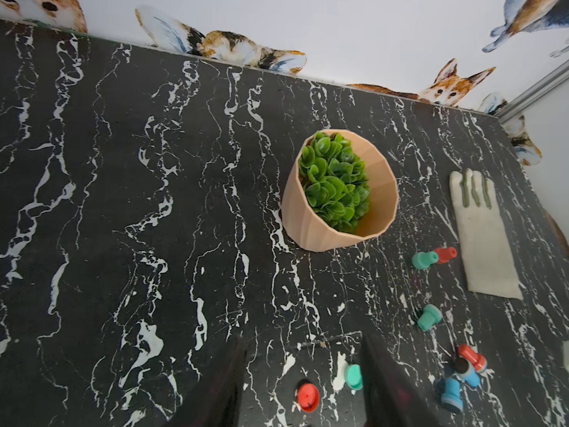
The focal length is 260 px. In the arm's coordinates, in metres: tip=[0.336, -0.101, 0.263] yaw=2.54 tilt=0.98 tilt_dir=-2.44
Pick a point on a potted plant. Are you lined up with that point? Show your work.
Potted plant: at (340, 193)
Where the gripper would land if lowered straight down: (229, 343)
Error right in the picture: about 0.087 m
Error up in the picture: about 0.136 m
Picture right, in the arm's axes = (cos(yaw), sin(yaw)) = (cos(2.54), sin(2.54)) = (-0.824, 0.566)
Picture up, in the arm's axes = (-sin(yaw), cos(yaw)) = (-0.566, -0.824)
Move = error right * picture right + error up * picture up = 0.087 * (-0.824, 0.566) + 0.136 * (-0.566, -0.824) = (-0.149, -0.063) m
Target = tip + move = (0.336, -0.101) + (-0.149, -0.063) = (0.187, -0.164) m
Distance to move = sqrt((-0.149)^2 + (-0.063)^2) = 0.162 m
Lined up (within 0.02 m)? 0.162 >= 0.02, so no
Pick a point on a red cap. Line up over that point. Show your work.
Red cap: at (307, 392)
Where the gripper would land if lowered straight down: (229, 343)
Error right in the picture: about 0.096 m
Error up in the picture: about -0.049 m
Picture right, in the arm's axes = (cos(yaw), sin(yaw)) = (cos(2.54), sin(2.54)) = (-0.824, 0.566)
Picture up, in the arm's axes = (-sin(yaw), cos(yaw)) = (-0.566, -0.824)
Move = error right * picture right + error up * picture up = 0.096 * (-0.824, 0.566) + (-0.049) * (-0.566, -0.824) = (-0.051, 0.095) m
Target = tip + move = (0.336, -0.101) + (-0.051, 0.095) = (0.285, -0.006) m
Distance to move = sqrt((-0.051)^2 + 0.095^2) = 0.108 m
Lined up before the move (within 0.02 m)? 0.108 >= 0.02, so no
